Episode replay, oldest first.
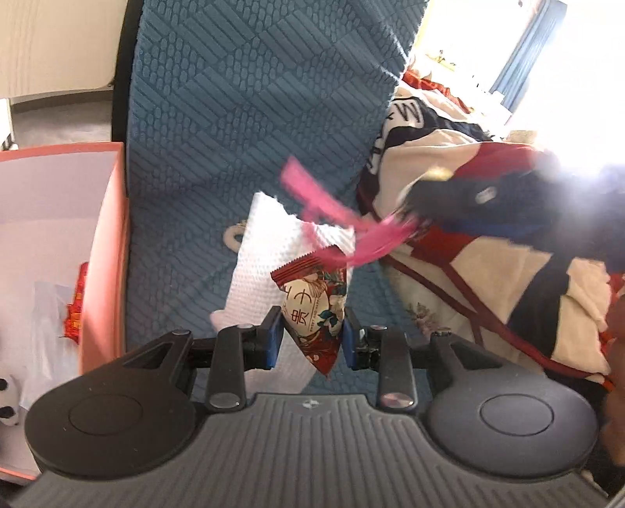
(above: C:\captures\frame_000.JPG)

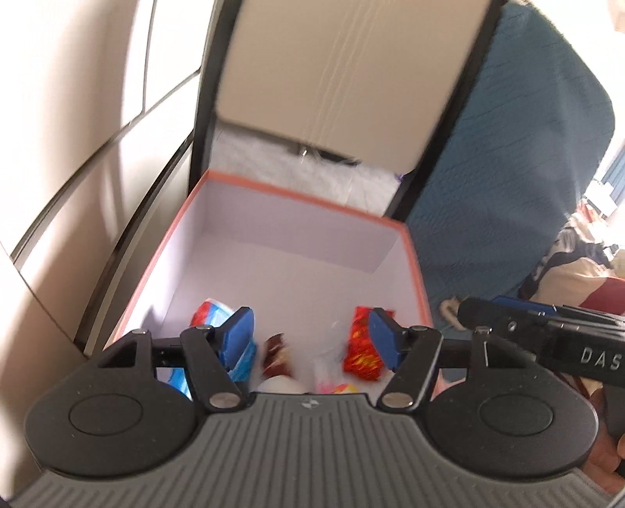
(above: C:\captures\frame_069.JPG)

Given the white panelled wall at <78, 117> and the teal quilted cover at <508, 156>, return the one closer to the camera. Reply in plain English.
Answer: Going with the white panelled wall.
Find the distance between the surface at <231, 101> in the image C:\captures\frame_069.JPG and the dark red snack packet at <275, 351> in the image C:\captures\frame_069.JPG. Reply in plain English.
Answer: 336 mm or so.
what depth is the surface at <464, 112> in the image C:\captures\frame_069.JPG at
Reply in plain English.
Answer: I'd estimate 336 mm.
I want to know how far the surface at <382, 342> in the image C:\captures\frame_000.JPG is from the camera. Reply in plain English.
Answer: Roughly 93 mm.
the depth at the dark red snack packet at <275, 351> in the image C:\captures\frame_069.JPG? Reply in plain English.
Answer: I'd estimate 334 mm.
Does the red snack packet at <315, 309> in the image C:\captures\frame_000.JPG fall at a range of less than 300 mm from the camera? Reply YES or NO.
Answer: YES
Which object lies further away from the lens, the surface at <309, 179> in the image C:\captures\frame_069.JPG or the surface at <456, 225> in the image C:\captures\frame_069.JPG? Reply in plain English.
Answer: Probably the surface at <309, 179> in the image C:\captures\frame_069.JPG.
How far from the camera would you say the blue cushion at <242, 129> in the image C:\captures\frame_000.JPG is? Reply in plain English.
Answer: That's 344 mm.
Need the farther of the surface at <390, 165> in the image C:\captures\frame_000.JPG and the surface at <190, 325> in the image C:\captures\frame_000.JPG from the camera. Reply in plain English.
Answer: That's the surface at <390, 165> in the image C:\captures\frame_000.JPG.
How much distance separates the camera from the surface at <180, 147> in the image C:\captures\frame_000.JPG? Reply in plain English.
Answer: It's roughly 324 mm from the lens.
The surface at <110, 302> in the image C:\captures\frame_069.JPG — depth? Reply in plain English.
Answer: It's roughly 445 mm from the lens.
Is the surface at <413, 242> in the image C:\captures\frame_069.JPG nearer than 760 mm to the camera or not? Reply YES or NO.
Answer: YES
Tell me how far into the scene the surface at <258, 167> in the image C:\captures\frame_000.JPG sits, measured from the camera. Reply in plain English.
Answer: The camera is 387 mm from the surface at <258, 167> in the image C:\captures\frame_000.JPG.
